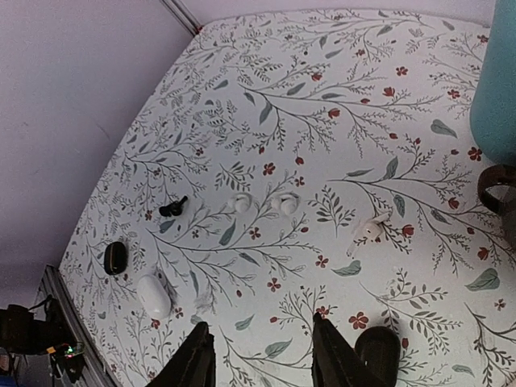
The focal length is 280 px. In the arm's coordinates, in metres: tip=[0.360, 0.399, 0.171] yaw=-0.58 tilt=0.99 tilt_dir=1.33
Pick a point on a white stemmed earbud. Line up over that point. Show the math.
White stemmed earbud: pixel (240, 201)
Spot straight below the gripper: (344, 320)
Offset right in the picture ≈ -0.101 m
Offset up in the picture ≈ 0.137 m
Picture right, in the arm's axes = (cos(yaw), sin(yaw)) = (cos(-0.58), sin(-0.58)) = (0.836, -0.548)
Picture up, in the arm's axes = (-sin(yaw), cos(yaw)) = (0.548, 0.836)
Move = offset right × picture right + offset up × picture up = -0.101 × (0.836, -0.548) + 0.137 × (0.548, 0.836) = (-0.009, 0.170) m
Goal = tip + move = (0.360, 0.399) + (-0.009, 0.170) = (0.351, 0.569) m
Length of the move = √((-0.009)² + 0.170²) = 0.170 m
Already lined up (within 0.02 m)? 0.170 ≥ 0.02, so no
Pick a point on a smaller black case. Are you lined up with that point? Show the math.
Smaller black case: pixel (115, 255)
Spot straight below the gripper: (344, 320)
Offset right in the picture ≈ -0.323 m
Offset up in the picture ≈ 0.092 m
Picture right, in the arm's axes = (cos(yaw), sin(yaw)) = (cos(-0.58), sin(-0.58)) = (0.836, -0.548)
Picture up, in the arm's axes = (-sin(yaw), cos(yaw)) = (0.548, 0.836)
Move = offset right × picture right + offset up × picture up = -0.323 × (0.836, -0.548) + 0.092 × (0.548, 0.836) = (-0.220, 0.254) m
Goal = tip + move = (0.360, 0.399) + (-0.220, 0.254) = (0.140, 0.653) m
Length of the move = √((-0.220)² + 0.254²) = 0.336 m
Lined up (within 0.02 m)? 0.336 ≥ 0.02, so no
